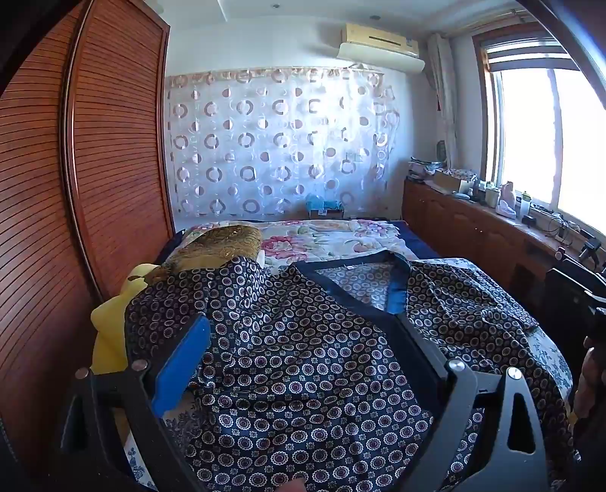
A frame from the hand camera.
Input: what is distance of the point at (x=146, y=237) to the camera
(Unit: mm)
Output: approximately 956mm
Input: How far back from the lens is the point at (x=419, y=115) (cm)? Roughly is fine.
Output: approximately 180cm
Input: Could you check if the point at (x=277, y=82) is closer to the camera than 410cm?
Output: yes
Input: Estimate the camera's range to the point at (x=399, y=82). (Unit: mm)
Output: approximately 1646mm
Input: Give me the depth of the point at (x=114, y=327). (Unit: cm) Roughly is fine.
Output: approximately 35cm
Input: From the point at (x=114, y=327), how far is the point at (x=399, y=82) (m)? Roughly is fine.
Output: approximately 2.63m
